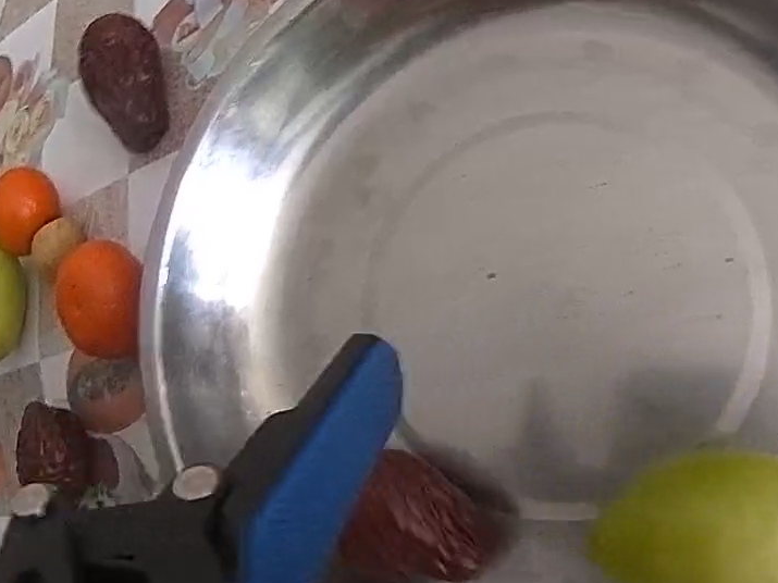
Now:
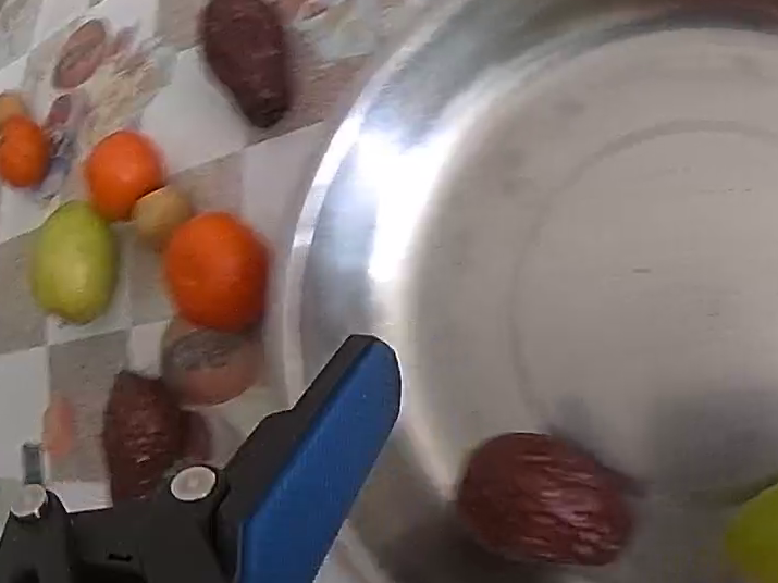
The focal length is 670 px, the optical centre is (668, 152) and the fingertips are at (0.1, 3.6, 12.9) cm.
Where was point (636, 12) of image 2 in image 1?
[481, 4]
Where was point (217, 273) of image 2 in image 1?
[98, 301]
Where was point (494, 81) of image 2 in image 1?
[343, 88]
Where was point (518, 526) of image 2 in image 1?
[383, 546]
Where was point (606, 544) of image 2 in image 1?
[467, 560]
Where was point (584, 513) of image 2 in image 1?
[444, 530]
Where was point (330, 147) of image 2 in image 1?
[186, 170]
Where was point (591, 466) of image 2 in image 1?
[446, 480]
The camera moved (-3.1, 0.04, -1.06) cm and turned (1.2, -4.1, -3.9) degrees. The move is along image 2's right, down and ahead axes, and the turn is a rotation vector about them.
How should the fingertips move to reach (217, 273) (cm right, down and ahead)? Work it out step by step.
Same point in image 1: (98, 301)
Lens distortion: too large to triangulate
Estimated depth: about 17.3 cm
Right of the camera: about -14.2 cm
Down from the camera: about 3.8 cm
From the fingertips = (right, down, depth) - fingertips = (-14.2, 3.8, 17.3) - (0.1, 3.6, 12.9) = (-14.3, 0.2, 4.4) cm
Between the fingers? no
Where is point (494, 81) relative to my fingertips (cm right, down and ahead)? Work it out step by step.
Same point in image 1: (343, 88)
Lens distortion: too large to triangulate
Estimated depth: about 21.5 cm
Right of the camera: about -5.7 cm
Down from the camera: about -2.4 cm
From the fingertips = (right, down, depth) - fingertips = (-5.7, -2.4, 21.5) - (0.1, 3.6, 12.9) = (-5.8, -6.0, 8.6) cm
Between the fingers? no
